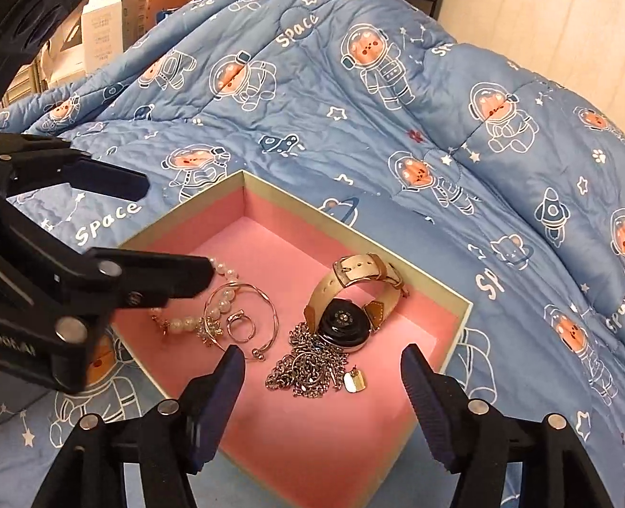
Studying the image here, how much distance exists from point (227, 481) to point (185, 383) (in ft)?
0.213

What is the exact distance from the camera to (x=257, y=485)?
4.64 inches

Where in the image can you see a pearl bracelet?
[222,305]

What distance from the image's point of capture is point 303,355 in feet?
0.570

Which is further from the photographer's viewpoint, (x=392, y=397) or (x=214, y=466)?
(x=392, y=397)

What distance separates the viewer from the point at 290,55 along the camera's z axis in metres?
0.347

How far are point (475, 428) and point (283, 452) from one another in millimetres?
116

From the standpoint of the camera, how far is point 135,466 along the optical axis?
0.362 ft

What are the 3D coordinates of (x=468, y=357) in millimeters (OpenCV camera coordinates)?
(108, 70, 174)

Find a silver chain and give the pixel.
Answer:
[307, 370]

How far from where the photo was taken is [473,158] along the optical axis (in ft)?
1.039

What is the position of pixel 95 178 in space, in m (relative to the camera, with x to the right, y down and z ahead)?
(-0.121, -0.044, 0.126)

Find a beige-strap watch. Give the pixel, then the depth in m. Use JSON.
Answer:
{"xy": [350, 298], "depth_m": 0.210}

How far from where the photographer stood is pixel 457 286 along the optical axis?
0.203m

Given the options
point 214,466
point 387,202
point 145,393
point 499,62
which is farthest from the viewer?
point 499,62

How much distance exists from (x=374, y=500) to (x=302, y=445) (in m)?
0.054

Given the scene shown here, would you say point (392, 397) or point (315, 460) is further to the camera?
point (392, 397)

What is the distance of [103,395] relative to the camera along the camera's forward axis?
0.135m

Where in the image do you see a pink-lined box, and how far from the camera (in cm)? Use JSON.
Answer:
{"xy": [346, 457], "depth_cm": 13.7}

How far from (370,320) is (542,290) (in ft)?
0.723

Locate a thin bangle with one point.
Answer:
[270,308]

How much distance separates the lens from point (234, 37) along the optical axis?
33.0 centimetres

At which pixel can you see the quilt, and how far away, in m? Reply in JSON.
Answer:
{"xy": [536, 249], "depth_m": 0.275}
